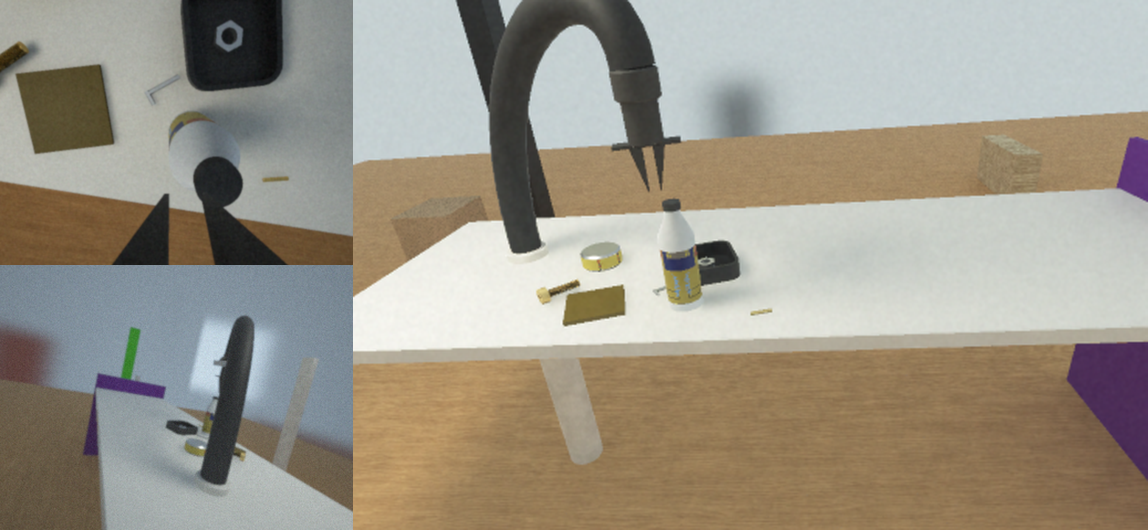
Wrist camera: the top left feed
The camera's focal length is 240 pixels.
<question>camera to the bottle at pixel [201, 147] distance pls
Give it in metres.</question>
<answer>~0.174 m</answer>
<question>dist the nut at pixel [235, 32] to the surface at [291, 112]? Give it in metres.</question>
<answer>~0.137 m</answer>
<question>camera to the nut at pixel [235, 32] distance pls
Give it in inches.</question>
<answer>~11.9 in</answer>
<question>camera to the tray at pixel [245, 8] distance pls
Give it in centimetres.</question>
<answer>~30.8 cm</answer>
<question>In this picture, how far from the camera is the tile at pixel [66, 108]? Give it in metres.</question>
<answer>~0.317 m</answer>
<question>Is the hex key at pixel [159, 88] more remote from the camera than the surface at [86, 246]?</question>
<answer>nope</answer>
